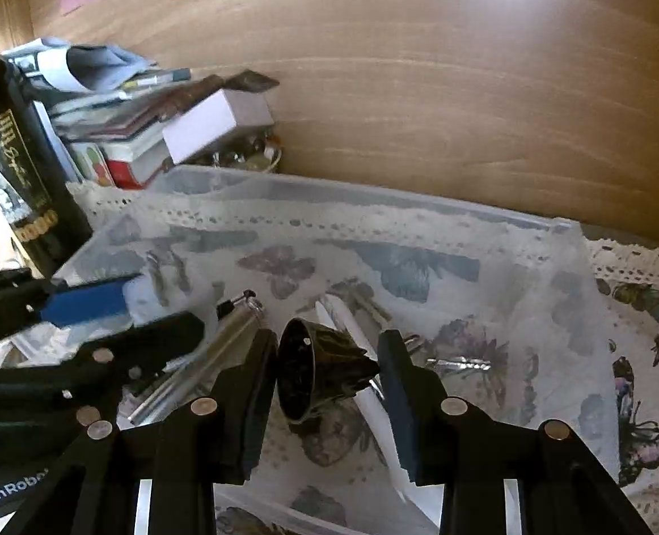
point [370, 417] or point [447, 181] nearer to camera -> Point [370, 417]
what is distance of point [439, 192] to the camera -> About 31.1 centimetres
which one closer to camera, point [355, 119] or point [431, 281]? -> Point [431, 281]
